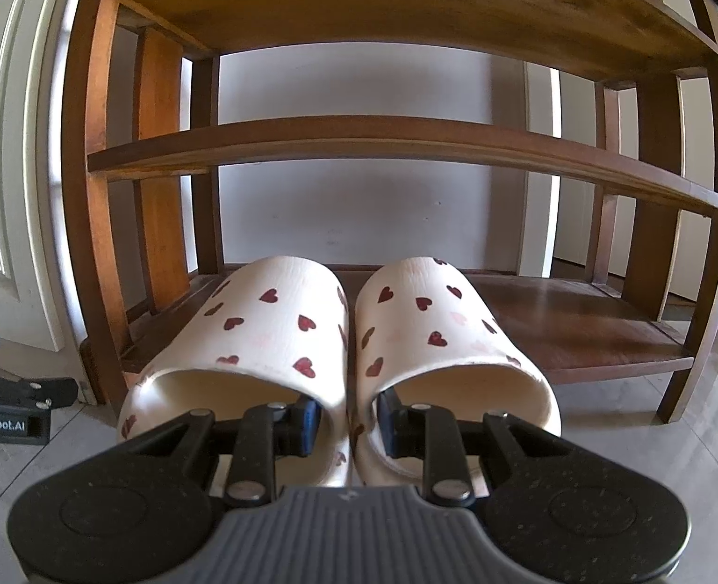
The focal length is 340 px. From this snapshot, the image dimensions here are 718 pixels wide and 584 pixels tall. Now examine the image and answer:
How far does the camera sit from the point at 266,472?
0.060 meters

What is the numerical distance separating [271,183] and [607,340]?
1.889 feet

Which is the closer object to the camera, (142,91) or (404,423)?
(404,423)

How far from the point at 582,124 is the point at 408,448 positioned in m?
0.825

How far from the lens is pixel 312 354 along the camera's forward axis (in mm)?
126

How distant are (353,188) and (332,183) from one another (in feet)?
0.127

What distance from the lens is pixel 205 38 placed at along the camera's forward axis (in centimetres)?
35.3

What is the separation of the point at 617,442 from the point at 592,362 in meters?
0.121

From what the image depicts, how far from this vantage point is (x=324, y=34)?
39.2 centimetres

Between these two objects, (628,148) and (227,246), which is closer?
(227,246)

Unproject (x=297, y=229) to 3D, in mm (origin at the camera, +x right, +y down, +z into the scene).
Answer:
(-112, -114, 631)

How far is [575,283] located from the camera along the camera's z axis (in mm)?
499

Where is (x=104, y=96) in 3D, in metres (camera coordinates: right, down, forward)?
(-0.237, -0.188, 0.224)

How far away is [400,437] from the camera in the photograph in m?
0.091

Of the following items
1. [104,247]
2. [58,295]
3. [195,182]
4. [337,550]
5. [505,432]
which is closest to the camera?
[337,550]

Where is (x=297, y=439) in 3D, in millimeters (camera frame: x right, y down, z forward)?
(-17, 40, 89)

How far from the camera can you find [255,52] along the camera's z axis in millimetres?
514

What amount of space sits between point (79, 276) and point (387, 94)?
0.539 metres

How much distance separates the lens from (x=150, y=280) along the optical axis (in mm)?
369

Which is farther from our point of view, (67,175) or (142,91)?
(142,91)

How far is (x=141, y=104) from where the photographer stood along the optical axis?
30.3cm

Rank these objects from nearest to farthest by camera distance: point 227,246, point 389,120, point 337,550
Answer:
point 337,550
point 389,120
point 227,246

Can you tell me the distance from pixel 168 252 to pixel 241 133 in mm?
260
